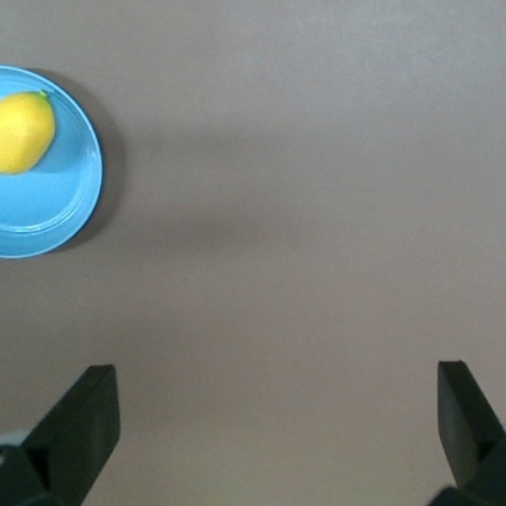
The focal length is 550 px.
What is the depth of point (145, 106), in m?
0.575
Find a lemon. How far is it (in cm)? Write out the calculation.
Position in the image: (13, 135)
Edge pixels: (13, 94), (13, 173)
Span in pixels = 173 - 94 = 79 px
Real span ~ 7.6 cm
Depth = focal length * real span / span in pixels = 550 * 7.6 / 79 = 52.9 cm
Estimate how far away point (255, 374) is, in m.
0.627
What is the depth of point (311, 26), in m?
0.568
